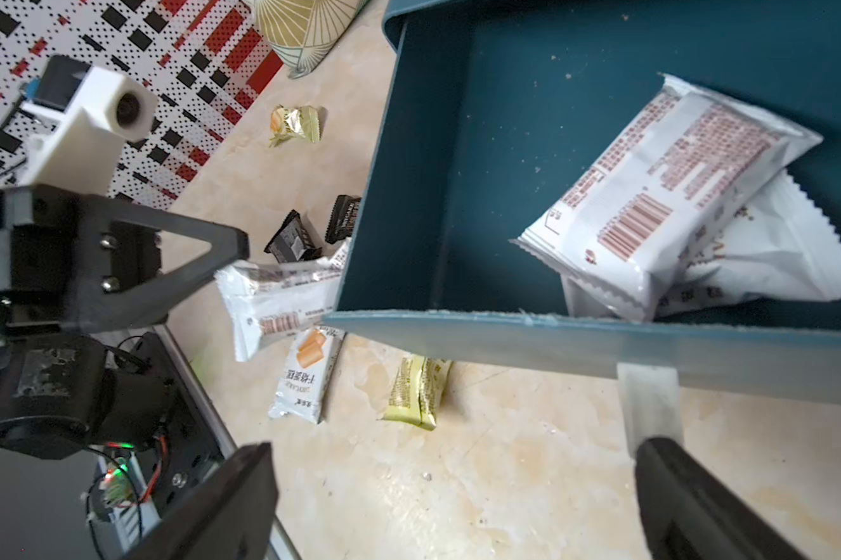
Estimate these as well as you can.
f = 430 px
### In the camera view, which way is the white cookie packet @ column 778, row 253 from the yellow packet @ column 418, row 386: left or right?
right

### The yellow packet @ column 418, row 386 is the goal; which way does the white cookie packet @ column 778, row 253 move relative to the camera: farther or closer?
farther

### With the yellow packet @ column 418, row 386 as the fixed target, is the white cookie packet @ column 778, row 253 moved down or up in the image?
down

